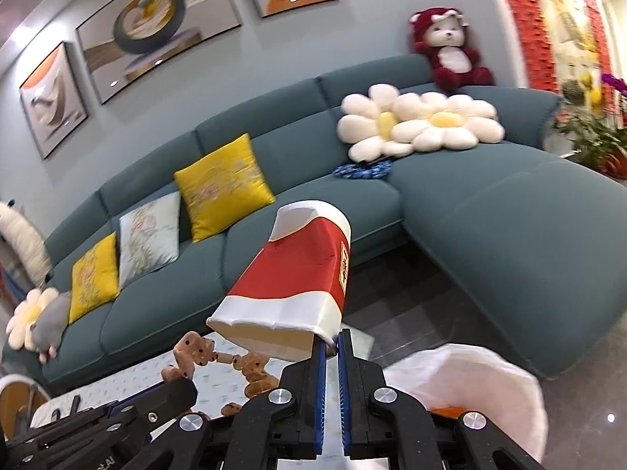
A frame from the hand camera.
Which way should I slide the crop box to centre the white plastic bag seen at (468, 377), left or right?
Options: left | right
right
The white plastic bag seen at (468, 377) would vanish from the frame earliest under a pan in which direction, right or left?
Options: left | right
left
